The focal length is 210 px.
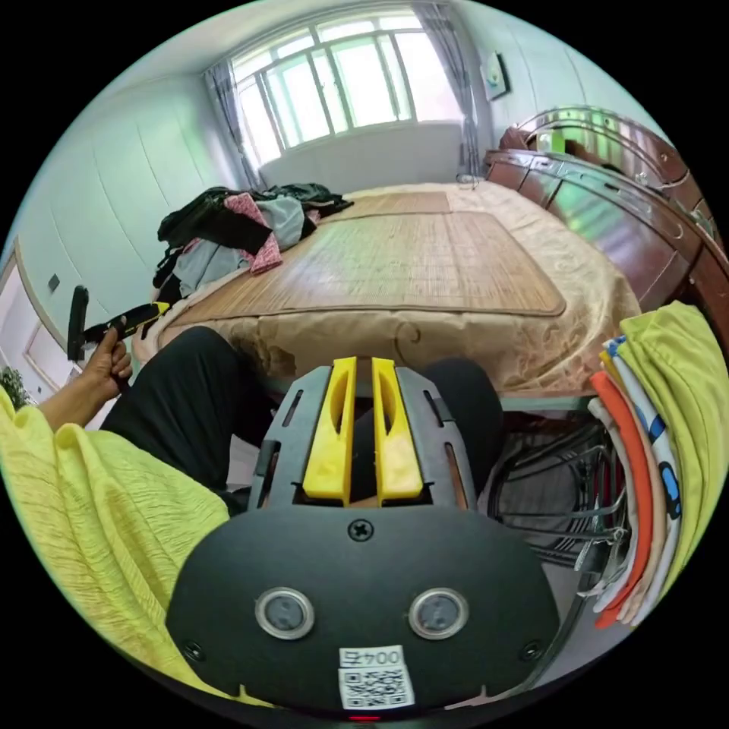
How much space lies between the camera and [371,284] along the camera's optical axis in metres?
0.476

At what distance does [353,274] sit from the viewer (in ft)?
1.723

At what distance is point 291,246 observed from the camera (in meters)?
0.824

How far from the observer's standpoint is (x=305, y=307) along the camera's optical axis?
1.539 feet

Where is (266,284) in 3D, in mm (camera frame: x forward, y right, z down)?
(621, -330, -280)

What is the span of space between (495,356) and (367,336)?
0.819 feet

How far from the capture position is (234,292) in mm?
653

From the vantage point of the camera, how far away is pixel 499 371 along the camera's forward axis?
0.360 meters

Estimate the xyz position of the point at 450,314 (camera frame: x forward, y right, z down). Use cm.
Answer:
(37.4, 15.9, -10.5)

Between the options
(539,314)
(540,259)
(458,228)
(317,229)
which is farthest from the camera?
(317,229)

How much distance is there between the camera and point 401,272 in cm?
49.0

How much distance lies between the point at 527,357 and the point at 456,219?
2.370 ft

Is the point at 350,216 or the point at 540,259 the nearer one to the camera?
the point at 540,259

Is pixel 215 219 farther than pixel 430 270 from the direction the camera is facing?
Yes

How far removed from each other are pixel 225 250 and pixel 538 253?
4.033ft

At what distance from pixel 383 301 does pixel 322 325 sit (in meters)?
0.138

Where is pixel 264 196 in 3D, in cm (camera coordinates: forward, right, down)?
(84.1, -55.2, -93.6)

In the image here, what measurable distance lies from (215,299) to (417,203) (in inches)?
44.48

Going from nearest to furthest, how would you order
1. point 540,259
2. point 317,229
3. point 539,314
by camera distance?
point 539,314, point 540,259, point 317,229

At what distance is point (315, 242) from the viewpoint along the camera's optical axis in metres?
0.781

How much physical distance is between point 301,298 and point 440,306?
1.097 ft

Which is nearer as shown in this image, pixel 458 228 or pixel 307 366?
pixel 307 366

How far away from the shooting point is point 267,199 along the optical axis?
835mm
